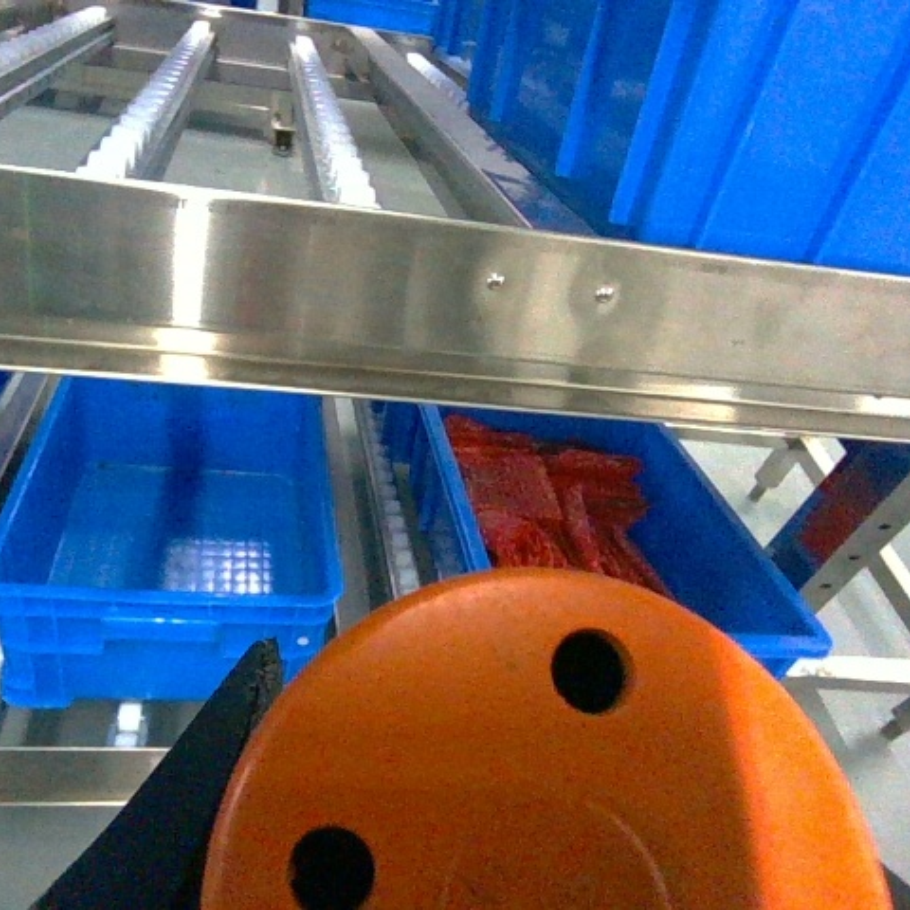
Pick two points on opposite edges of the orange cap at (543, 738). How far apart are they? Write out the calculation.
Actual span ≈ 5.3 cm
Opposite edges: (251, 738), (821, 738)
Span in the image = 821 − 251 = 570 px
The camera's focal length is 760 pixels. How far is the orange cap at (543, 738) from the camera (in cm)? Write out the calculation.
Depth = focal length × actual span ÷ span in the image = 760 × 5.3 ÷ 570 = 7.1 cm
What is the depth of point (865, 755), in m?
1.207
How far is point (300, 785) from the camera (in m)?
0.067
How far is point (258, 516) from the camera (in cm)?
102.8
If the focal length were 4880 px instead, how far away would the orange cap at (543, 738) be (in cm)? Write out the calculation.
Depth = focal length × actual span ÷ span in the image = 4880 × 5.3 ÷ 570 = 45.4 cm
